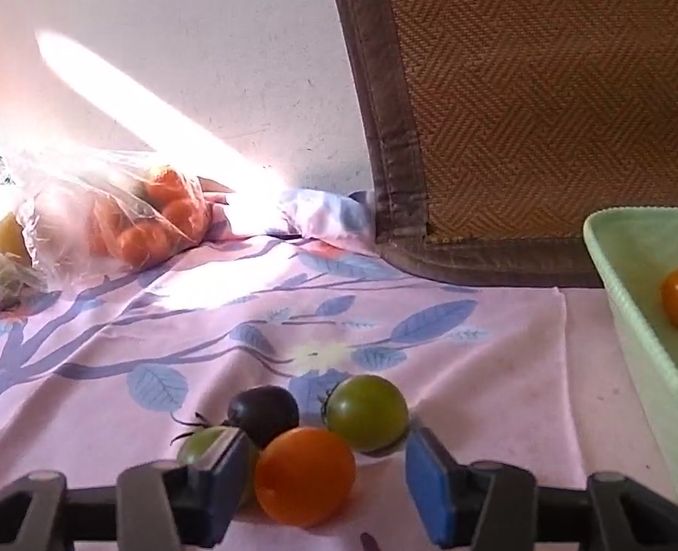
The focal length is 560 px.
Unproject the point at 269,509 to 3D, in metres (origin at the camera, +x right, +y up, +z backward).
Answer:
(-0.021, -0.071, -0.158)

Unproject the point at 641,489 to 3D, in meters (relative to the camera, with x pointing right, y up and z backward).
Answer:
(0.051, -0.035, -0.078)

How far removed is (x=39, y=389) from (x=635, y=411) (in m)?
0.260

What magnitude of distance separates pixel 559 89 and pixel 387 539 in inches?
11.64

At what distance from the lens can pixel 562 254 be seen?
1.010 feet

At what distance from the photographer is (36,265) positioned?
343 mm

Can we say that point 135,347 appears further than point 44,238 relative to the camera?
No

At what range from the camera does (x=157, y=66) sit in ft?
1.338

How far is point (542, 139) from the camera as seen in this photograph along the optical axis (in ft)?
1.140

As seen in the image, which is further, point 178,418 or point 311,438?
point 178,418

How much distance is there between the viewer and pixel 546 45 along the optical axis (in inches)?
12.56

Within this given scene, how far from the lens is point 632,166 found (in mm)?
333

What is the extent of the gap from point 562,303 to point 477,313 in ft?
0.142

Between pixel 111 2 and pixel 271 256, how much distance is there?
0.829ft

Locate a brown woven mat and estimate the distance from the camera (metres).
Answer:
[598, 55], 0.310 metres

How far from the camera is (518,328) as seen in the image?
0.245 meters

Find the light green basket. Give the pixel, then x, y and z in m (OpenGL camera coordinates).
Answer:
(630, 307), at (0.092, -0.009, -0.158)

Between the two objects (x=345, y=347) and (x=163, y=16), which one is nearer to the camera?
(x=345, y=347)

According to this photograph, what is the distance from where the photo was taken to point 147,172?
16.18 inches
